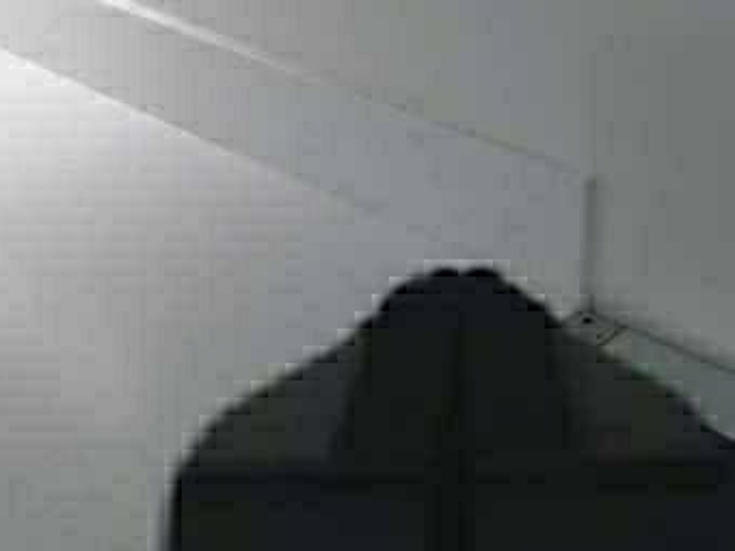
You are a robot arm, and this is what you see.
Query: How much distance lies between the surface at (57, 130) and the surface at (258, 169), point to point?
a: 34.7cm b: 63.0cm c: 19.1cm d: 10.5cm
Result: c
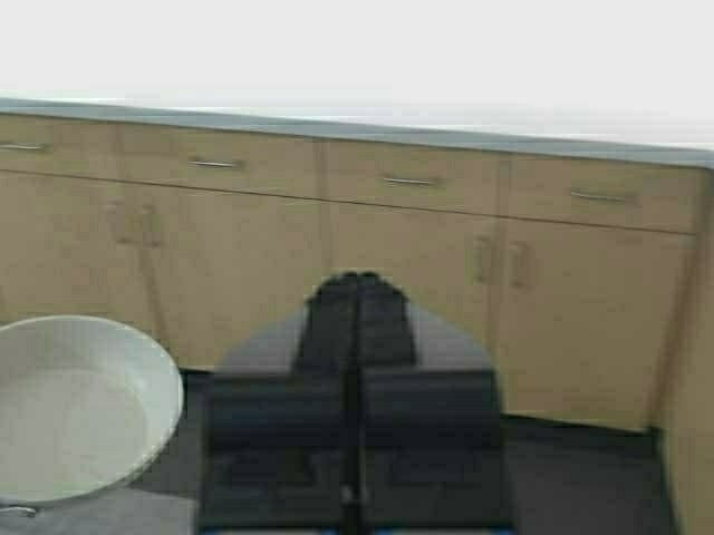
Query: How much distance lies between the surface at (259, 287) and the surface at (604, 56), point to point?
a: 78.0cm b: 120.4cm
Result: a
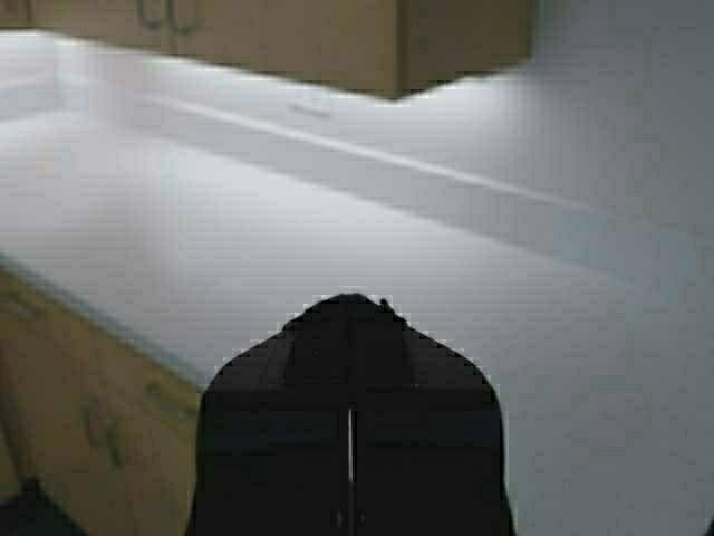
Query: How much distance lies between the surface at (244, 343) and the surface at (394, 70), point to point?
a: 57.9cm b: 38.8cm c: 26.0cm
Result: b
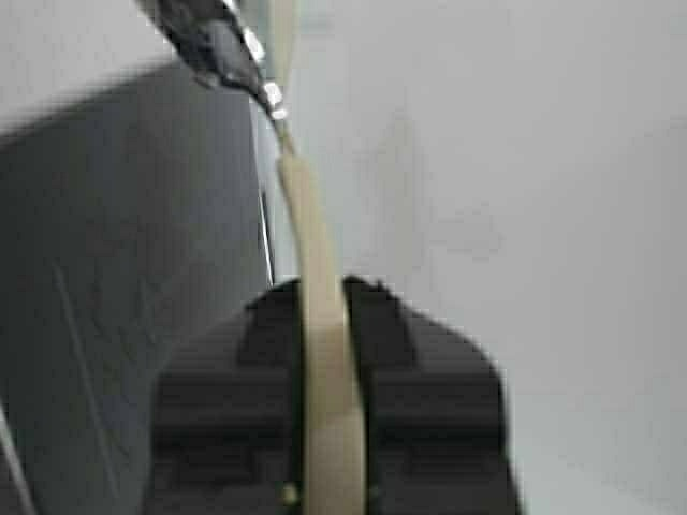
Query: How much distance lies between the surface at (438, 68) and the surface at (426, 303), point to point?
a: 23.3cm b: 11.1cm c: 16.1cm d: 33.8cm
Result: d
